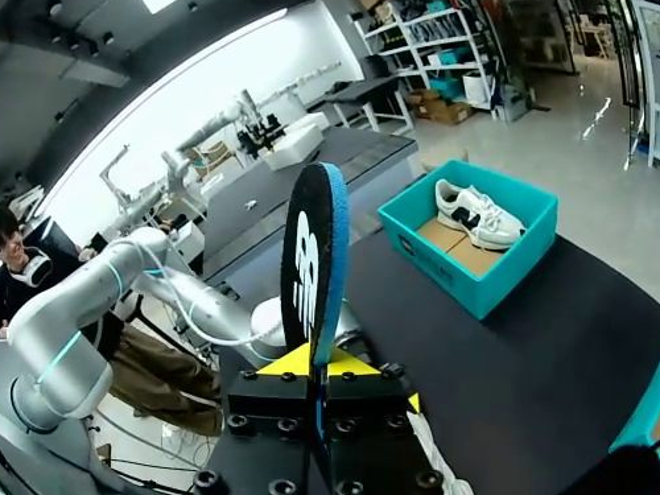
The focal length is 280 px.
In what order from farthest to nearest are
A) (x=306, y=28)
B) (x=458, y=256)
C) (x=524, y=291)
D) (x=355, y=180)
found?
(x=306, y=28) → (x=355, y=180) → (x=458, y=256) → (x=524, y=291)

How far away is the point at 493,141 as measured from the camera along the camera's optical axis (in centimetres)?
236.8

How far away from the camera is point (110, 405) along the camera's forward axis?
6.408 feet

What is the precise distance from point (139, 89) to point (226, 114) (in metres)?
3.571

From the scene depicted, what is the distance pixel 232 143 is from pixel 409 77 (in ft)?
10.349

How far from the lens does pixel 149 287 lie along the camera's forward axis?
568 millimetres

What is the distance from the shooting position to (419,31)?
8.840 feet

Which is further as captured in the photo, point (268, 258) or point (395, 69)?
point (395, 69)

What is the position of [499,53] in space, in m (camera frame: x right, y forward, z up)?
(1.934, 2.101, 2.157)

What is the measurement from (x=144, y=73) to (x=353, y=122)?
12.148 feet

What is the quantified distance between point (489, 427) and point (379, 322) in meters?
0.359

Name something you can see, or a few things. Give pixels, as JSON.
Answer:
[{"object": "insole", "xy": [316, 243]}]

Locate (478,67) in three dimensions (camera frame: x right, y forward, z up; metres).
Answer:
(1.759, 2.396, 2.078)

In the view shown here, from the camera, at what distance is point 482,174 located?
661 millimetres

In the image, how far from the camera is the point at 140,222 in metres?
1.606

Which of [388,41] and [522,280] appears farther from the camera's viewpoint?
[388,41]

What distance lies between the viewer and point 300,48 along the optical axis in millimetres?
3777

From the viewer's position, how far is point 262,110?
382.0cm
